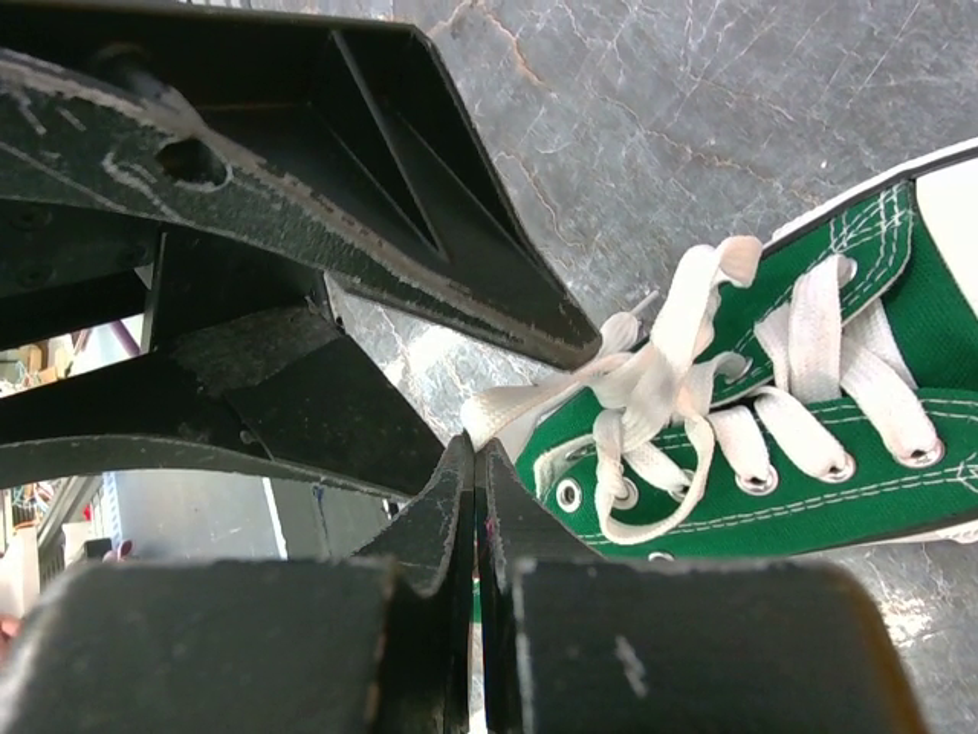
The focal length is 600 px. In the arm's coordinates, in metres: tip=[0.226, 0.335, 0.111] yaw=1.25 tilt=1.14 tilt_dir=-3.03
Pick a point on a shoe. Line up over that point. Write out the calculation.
Shoe: at (789, 416)
Going straight down, the gripper lands at: (555, 448)
Gap right in the picture ≈ 0.061 m
Gap up in the picture ≈ 0.008 m
Picture right, in the arm's axes = (cos(yaw), sin(yaw)) = (cos(1.25), sin(1.25)) = (0.315, 0.949)
Picture up, in the arm's axes = (-sin(yaw), cos(yaw)) = (-0.949, 0.315)
Move = gap right * picture right + gap up * picture up = 0.061 * (0.315, 0.949) + 0.008 * (-0.949, 0.315) = (0.012, 0.060) m
Goal = tip + move = (0.226, 0.335) + (0.012, 0.060) = (0.238, 0.395) m
Length of the move = sqrt(0.012^2 + 0.060^2) = 0.061 m
Lined up before the move (within 0.02 m)? 0.061 >= 0.02, so no
